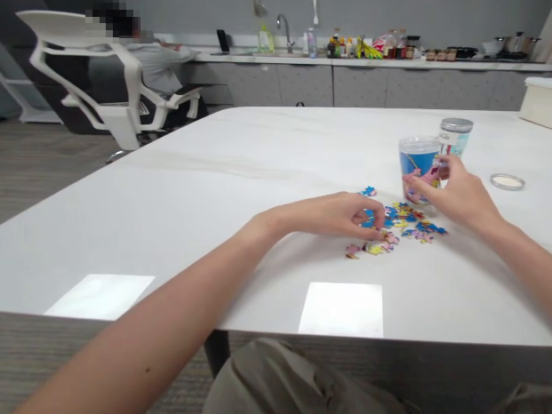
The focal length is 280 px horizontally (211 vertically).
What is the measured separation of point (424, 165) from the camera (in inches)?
12.21

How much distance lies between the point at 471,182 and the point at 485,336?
0.656 ft

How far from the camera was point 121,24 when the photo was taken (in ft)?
5.189

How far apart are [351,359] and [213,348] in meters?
0.397

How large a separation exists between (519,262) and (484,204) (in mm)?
84

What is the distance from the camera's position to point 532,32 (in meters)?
1.419

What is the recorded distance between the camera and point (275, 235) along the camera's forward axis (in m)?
0.298

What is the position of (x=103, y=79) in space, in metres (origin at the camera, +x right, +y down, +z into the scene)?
(-0.917, -0.957, 1.763)

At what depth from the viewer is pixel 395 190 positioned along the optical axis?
419 mm

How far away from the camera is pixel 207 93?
6.904ft

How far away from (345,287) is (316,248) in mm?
72

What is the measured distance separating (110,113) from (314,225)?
78.57 inches

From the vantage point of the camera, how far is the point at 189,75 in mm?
2267

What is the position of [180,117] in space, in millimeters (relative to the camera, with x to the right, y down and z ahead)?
(-617, -828, 2065)

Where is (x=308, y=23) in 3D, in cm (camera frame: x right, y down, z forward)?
(22.8, -193.5, 197.3)

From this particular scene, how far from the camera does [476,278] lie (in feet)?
0.859

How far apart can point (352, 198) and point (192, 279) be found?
6.99 inches

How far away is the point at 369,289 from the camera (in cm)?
28.3
